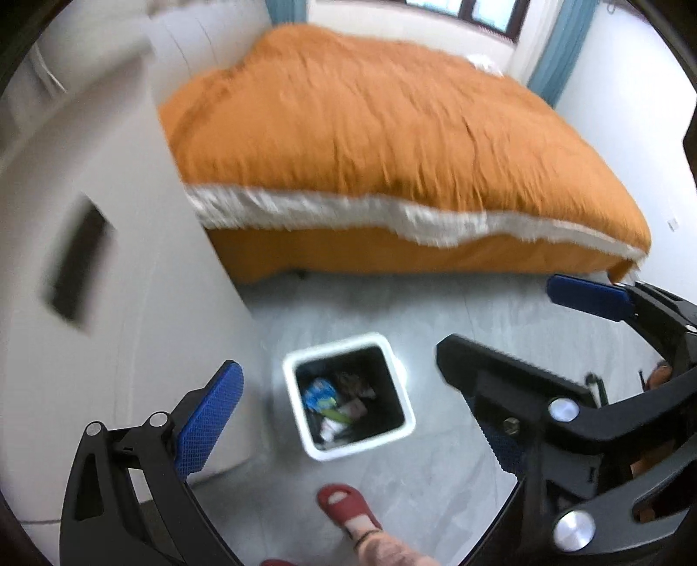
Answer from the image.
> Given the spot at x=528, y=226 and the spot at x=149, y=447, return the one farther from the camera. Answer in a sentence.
Of the spot at x=528, y=226 and the spot at x=149, y=447, the one farther from the camera is the spot at x=528, y=226.
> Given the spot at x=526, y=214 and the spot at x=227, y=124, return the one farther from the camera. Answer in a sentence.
Of the spot at x=526, y=214 and the spot at x=227, y=124, the one farther from the camera is the spot at x=526, y=214.
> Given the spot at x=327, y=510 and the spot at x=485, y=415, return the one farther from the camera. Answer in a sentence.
Of the spot at x=327, y=510 and the spot at x=485, y=415, the one farther from the camera is the spot at x=327, y=510.
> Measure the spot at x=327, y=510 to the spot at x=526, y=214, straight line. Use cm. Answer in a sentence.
The Euclidean distance from the spot at x=327, y=510 to the spot at x=526, y=214 measures 93.3 cm.
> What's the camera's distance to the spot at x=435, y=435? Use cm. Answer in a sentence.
In this image, the depth of the spot at x=435, y=435 is roughly 69.5 cm.
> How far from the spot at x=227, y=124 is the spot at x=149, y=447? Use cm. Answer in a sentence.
The distance separating the spot at x=149, y=447 and the spot at x=227, y=124 is roughly 59.5 cm.
